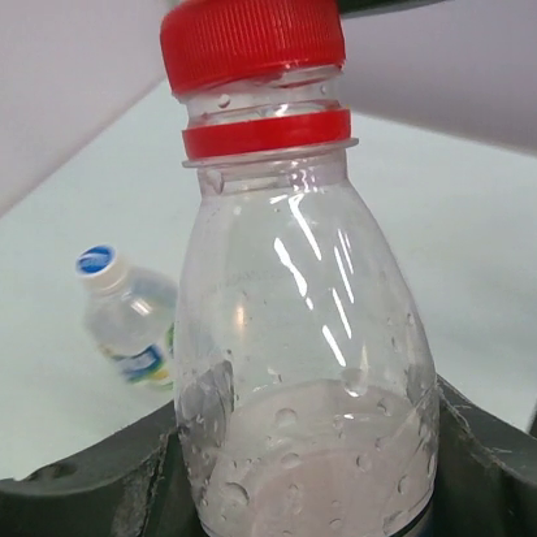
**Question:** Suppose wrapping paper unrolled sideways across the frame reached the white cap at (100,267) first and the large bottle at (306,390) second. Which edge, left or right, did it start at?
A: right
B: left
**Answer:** B

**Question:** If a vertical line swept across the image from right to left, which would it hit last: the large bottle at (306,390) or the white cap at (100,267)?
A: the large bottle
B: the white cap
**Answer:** B

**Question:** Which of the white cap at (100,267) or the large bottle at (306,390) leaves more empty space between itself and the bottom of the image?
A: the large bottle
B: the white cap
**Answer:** B

